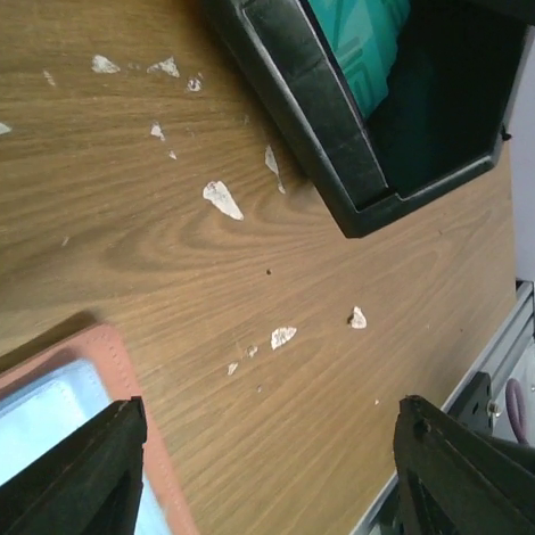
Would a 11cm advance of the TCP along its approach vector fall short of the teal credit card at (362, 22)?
yes
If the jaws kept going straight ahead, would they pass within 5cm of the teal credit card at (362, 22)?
no
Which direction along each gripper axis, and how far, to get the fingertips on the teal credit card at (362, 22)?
right 4.7cm, up 8.7cm, forward 17.8cm
